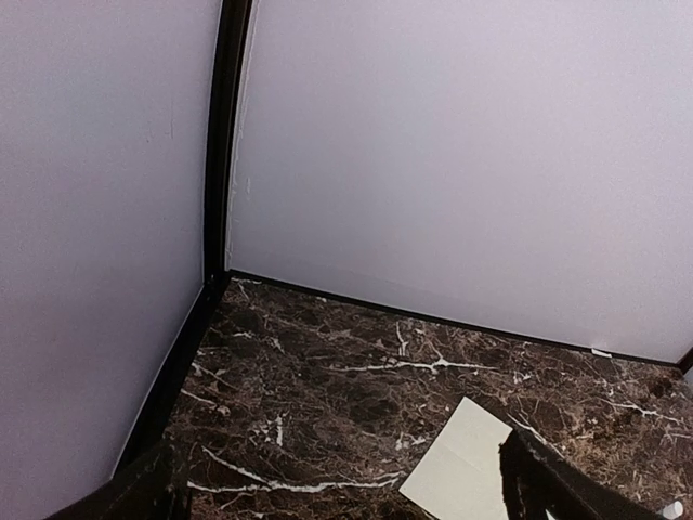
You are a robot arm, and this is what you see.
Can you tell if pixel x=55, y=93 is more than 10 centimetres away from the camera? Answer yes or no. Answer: Yes.
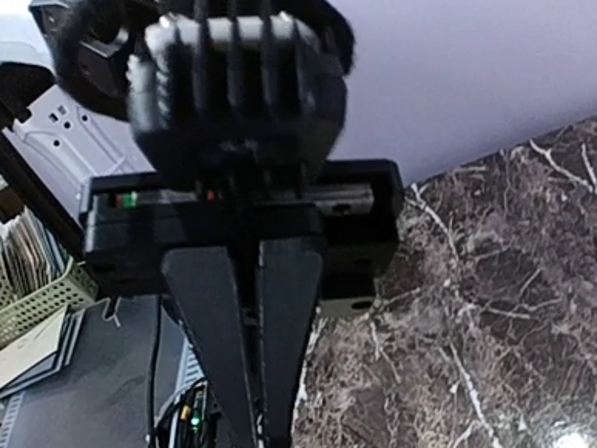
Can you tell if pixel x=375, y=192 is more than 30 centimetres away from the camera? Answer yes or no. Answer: No.
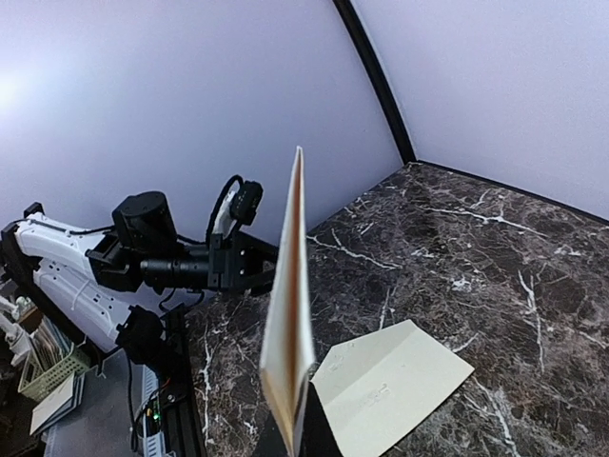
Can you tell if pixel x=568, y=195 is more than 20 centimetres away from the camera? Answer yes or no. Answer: Yes.
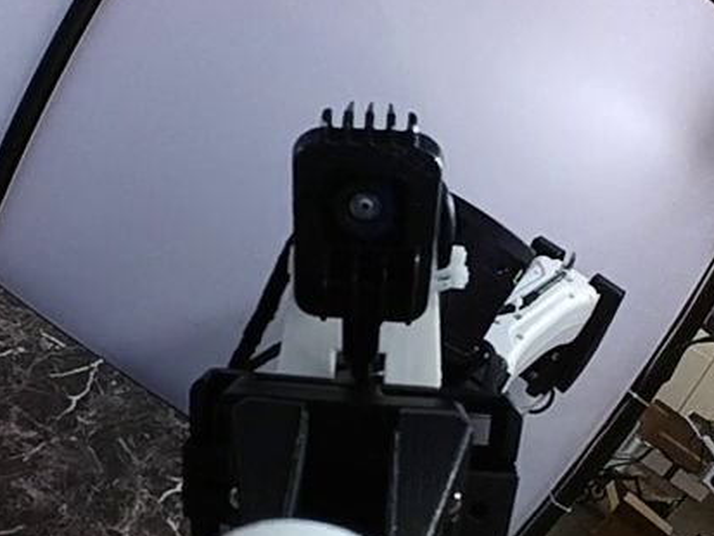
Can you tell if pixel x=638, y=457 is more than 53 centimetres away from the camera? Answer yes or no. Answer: Yes.
